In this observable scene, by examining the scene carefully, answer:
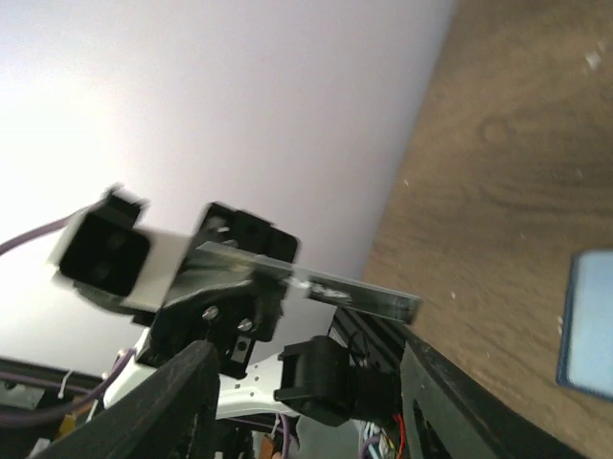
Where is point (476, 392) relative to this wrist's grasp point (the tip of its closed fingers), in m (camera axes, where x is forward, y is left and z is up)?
(-0.029, -0.029, 0.005)

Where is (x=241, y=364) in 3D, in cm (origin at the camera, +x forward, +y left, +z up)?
(23.4, 3.9, -8.5)

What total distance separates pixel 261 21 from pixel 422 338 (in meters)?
0.597

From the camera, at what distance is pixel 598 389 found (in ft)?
0.824

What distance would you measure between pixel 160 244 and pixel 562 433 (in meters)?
0.311

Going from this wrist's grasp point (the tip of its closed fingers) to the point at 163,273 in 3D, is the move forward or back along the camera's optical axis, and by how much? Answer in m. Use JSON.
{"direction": "forward", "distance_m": 0.120}

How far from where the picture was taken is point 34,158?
62.9 centimetres

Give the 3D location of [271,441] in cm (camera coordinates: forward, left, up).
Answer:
(86.0, 7.7, -49.2)

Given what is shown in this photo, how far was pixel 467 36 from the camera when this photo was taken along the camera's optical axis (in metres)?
0.590

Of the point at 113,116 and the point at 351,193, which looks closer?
the point at 113,116

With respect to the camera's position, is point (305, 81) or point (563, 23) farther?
point (305, 81)

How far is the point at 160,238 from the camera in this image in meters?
0.216

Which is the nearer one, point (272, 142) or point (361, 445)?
point (361, 445)

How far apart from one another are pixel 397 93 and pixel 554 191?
1.517 ft

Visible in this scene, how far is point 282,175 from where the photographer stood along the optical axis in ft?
2.340

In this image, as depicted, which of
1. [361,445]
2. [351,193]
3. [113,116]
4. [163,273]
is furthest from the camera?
[351,193]

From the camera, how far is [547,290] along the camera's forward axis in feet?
1.040

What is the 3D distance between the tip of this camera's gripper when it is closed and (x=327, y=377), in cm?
34.5

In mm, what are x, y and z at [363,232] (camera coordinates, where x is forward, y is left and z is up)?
(760, -119, -7)

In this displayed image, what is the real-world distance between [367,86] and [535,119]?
389mm

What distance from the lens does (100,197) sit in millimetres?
654

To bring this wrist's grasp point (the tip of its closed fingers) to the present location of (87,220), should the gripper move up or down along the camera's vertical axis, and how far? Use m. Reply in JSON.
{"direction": "up", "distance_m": 0.039}

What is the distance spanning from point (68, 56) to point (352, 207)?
56.2cm

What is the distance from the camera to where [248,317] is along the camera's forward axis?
0.215m

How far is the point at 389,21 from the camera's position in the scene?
71.7 cm

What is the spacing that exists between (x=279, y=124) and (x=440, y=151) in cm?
29.8

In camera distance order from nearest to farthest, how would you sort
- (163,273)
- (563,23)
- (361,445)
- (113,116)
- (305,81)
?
(163,273), (563,23), (361,445), (113,116), (305,81)
